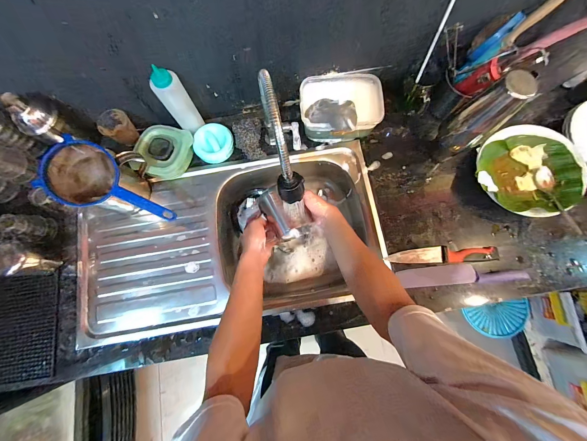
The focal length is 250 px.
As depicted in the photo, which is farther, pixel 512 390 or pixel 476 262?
pixel 476 262

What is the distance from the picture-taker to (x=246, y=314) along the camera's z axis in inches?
17.82

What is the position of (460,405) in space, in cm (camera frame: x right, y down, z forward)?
(15.9, 17.6, 24.3)

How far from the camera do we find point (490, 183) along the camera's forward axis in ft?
1.975

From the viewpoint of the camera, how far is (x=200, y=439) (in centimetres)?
29.1

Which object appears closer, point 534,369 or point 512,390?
point 512,390

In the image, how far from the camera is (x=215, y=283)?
0.619 meters

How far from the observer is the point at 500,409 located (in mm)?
220

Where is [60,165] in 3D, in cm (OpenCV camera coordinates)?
(-48.5, -11.5, 53.1)

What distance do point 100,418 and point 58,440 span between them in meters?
0.130

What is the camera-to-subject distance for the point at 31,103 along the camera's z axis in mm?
528

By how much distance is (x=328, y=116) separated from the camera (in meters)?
0.586

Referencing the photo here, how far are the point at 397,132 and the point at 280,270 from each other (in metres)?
0.506

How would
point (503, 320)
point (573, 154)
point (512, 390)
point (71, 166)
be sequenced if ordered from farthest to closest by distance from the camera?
point (503, 320) > point (573, 154) > point (71, 166) > point (512, 390)

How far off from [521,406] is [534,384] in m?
0.041

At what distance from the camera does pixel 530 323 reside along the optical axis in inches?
46.74

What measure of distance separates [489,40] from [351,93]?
11.70 inches

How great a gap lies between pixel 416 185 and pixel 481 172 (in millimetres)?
139

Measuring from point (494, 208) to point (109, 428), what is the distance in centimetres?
164.7

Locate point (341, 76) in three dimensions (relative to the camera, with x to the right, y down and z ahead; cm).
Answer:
(12.2, -36.3, 64.1)

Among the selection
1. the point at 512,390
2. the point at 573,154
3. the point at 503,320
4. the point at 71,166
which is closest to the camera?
the point at 512,390

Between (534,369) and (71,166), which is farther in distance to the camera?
(534,369)

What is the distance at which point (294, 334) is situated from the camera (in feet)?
1.936
